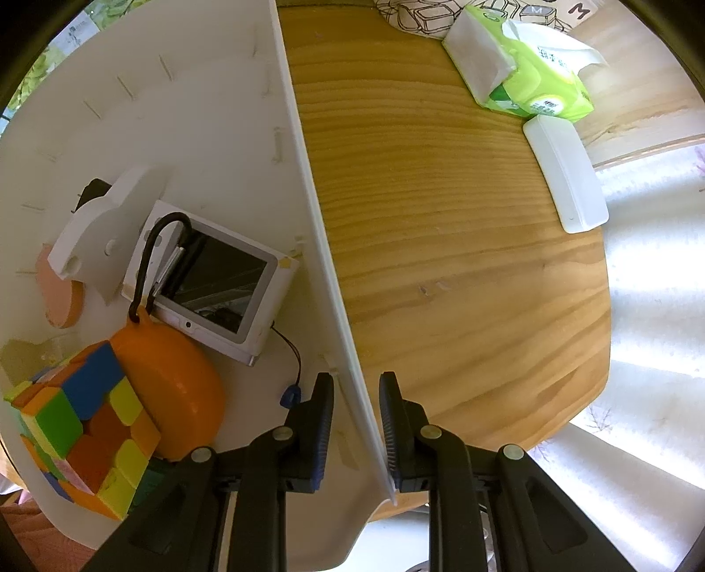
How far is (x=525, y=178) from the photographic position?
7.01 inches

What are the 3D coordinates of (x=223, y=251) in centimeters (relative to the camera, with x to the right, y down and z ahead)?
(-6.4, -2.8, 11.7)

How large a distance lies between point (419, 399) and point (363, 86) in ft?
0.738

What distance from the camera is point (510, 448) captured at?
6.5cm

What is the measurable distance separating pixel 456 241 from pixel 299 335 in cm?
11.6

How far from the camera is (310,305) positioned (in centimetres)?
14.9

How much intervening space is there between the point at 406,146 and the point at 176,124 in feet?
0.534

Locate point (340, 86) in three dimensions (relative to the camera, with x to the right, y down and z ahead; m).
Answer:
(-0.011, -0.159, 0.146)

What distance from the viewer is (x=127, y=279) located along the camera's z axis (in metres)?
0.108

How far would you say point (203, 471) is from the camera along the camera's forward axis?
0.186 ft

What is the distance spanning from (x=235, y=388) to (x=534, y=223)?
249mm

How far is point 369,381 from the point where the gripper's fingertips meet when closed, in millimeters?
34

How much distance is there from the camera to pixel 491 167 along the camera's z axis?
17.1 centimetres

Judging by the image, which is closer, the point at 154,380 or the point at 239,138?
the point at 154,380

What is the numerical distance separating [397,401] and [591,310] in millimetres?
256

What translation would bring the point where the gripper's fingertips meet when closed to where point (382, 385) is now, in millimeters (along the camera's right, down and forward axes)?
(9, -7, -26)

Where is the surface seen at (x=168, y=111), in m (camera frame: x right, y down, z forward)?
(-0.136, -0.144, 0.121)

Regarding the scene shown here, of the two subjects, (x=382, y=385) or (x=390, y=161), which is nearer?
(x=382, y=385)

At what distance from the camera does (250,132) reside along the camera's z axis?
13.6cm

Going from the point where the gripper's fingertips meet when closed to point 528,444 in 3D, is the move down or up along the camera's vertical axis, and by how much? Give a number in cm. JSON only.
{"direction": "down", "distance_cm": 9.0}

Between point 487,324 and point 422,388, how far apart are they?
0.211ft

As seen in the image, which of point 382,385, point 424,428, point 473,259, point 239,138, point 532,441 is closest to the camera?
point 424,428

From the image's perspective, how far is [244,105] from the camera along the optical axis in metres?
0.133

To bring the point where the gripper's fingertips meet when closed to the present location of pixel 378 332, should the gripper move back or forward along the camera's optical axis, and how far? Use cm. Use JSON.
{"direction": "forward", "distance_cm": 3.2}

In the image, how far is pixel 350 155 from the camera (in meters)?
0.151

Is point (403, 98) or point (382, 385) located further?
point (403, 98)

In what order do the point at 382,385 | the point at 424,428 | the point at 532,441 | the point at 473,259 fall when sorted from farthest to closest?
the point at 532,441 → the point at 473,259 → the point at 382,385 → the point at 424,428
